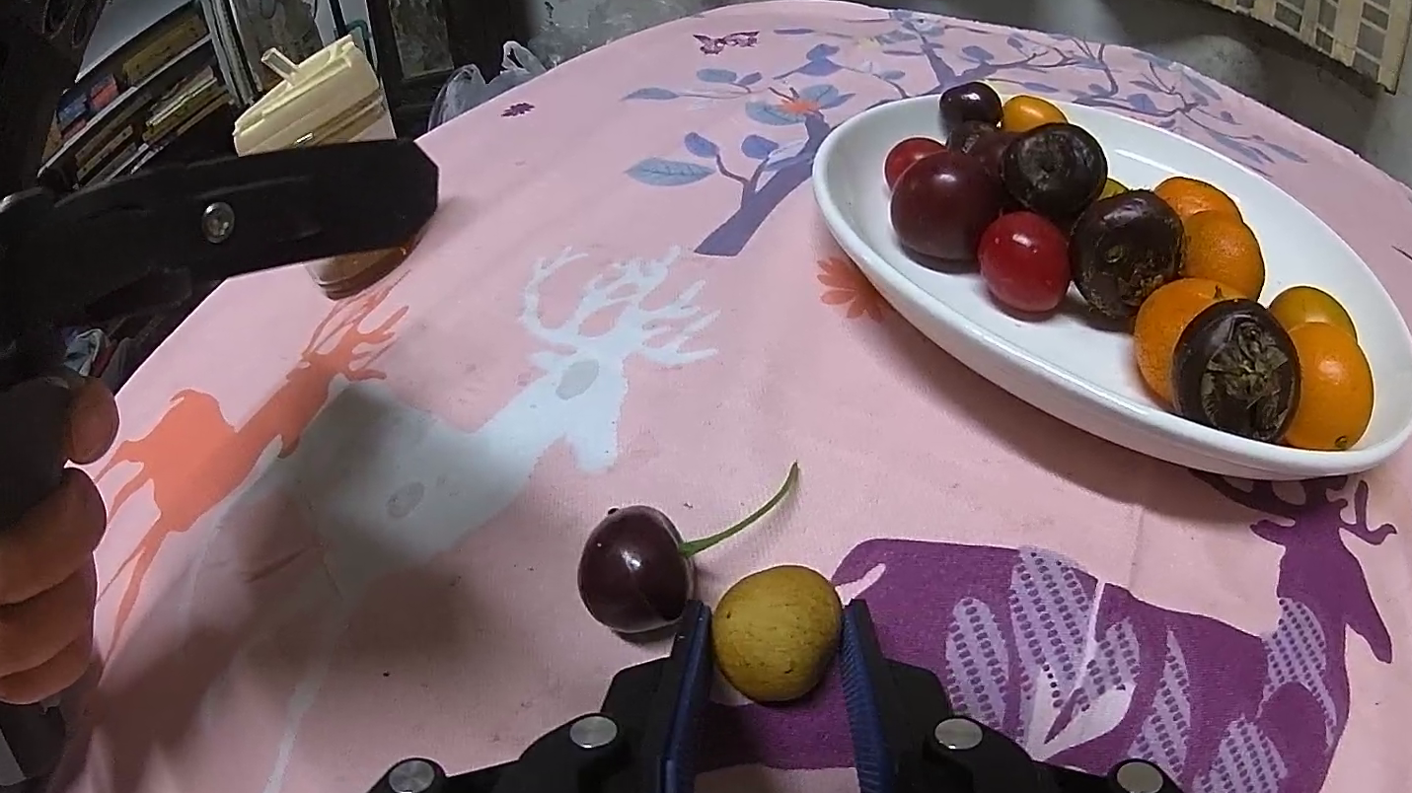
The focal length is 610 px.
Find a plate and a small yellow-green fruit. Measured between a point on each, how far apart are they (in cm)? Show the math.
Plate: at (1056, 375), depth ≈ 12.3 cm
Small yellow-green fruit: at (776, 623), depth ≈ 11.2 cm
Offset in the image plane ≈ 7.9 cm
Depth offset = 12.3 − 11.2 = 1.1 cm
Straight-line distance = √(offset in the image plane² + depth offset²) = √(7.9² + 1.1²) = 8.0 cm
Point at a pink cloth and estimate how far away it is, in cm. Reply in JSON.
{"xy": [354, 503], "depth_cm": 15.9}
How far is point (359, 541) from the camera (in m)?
0.150
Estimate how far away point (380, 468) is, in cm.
16.7
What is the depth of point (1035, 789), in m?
0.065
